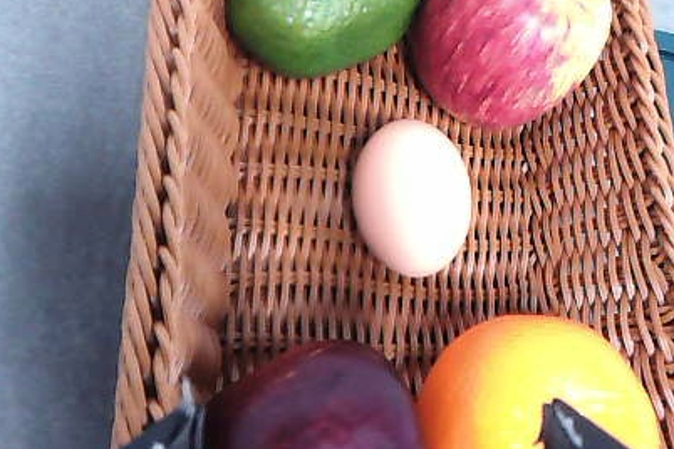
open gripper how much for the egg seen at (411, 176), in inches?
1.7
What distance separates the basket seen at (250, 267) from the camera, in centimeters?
27.5
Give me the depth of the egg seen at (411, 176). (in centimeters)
26.9
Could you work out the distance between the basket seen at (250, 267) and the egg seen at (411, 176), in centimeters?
6.6
